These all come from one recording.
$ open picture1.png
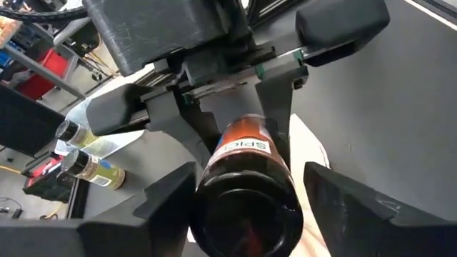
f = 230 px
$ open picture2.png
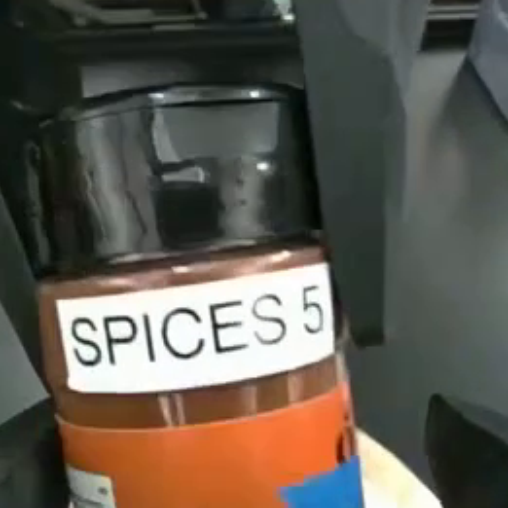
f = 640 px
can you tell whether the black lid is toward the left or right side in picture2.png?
Left.
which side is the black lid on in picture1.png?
Left.
